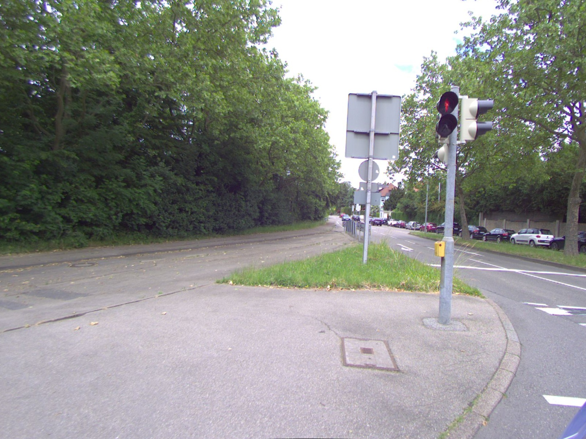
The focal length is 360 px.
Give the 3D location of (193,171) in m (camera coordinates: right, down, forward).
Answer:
(-6.16, -2.87, 22.86)

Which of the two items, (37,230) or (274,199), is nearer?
(37,230)

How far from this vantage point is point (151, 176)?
56.4ft

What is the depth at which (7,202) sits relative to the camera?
12699 mm

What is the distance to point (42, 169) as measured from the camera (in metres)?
14.0

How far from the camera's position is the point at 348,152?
10038 mm

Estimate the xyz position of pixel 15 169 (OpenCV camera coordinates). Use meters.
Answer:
(-9.24, -1.62, 12.61)

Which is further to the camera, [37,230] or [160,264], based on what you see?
[37,230]

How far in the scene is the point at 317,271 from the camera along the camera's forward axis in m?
8.01

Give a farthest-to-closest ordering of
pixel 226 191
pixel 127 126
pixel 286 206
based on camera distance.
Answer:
pixel 286 206
pixel 226 191
pixel 127 126

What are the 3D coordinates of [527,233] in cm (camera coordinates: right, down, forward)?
(2046, 122, 3064)

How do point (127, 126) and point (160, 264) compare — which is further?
point (127, 126)

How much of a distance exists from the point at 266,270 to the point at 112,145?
1217 cm

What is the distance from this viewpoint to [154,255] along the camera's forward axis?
45.4 ft

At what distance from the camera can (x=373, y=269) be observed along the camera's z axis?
25.2ft

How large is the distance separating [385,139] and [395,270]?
3.88 meters

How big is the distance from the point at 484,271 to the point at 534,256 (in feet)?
25.3

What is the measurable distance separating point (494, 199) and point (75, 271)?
142 feet

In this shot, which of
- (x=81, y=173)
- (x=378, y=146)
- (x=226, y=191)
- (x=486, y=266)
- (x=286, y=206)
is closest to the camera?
(x=378, y=146)

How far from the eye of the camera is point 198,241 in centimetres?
1840

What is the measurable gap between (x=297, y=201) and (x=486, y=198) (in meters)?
25.8

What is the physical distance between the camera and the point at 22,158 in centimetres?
1276

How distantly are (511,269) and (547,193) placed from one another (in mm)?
26708
